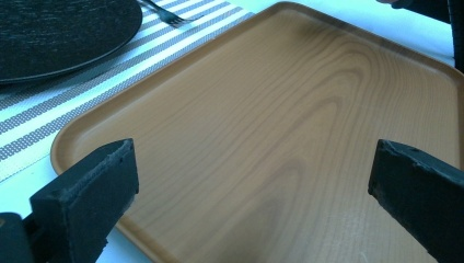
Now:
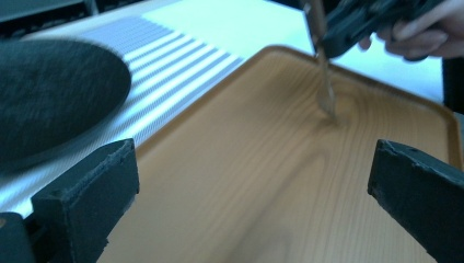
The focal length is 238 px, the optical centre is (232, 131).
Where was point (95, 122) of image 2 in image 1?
[106, 48]
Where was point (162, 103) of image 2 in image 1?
[173, 44]
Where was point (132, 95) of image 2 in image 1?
[143, 34]
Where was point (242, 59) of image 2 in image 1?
[254, 13]
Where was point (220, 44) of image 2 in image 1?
out of view
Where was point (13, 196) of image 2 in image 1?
[22, 111]
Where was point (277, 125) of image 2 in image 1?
[290, 72]
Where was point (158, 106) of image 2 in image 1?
[169, 46]
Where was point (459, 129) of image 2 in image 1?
out of view
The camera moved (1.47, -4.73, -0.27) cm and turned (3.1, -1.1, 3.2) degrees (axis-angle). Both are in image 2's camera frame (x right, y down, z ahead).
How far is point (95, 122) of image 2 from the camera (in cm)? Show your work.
Match in image 1: (106, 48)
Lens distortion: small
Corrected for the turn = (106, 48) rotated by (-3.1, 1.1, -3.2) degrees = (110, 70)
Shift in y = 70 - 122 = -52 px
Pixels from centre = 70 - 131 = -61 px
Depth = (focal length * move down - pixels from centre * move ahead) / shift = (238 * (-4.73) - (-61) * (-0.27)) / (-52) = (-1125.74 - 16.47) / (-52) = -1142.21 / (-52) = 22.0 cm
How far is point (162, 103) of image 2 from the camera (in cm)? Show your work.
Match in image 1: (173, 44)
Lens distortion: small
Corrected for the turn = (173, 44) rotated by (-3.1, 1.1, -3.2) degrees = (175, 62)
Shift in y = 62 - 103 = -41 px
Pixels from centre = 62 - 131 = -69 px
Depth = (focal length * move down - pixels from centre * move ahead) / shift = (238 * (-4.73) - (-69) * (-0.27)) / (-41) = (-1125.74 - 18.63) / (-41) = -1144.37 / (-41) = 27.9 cm
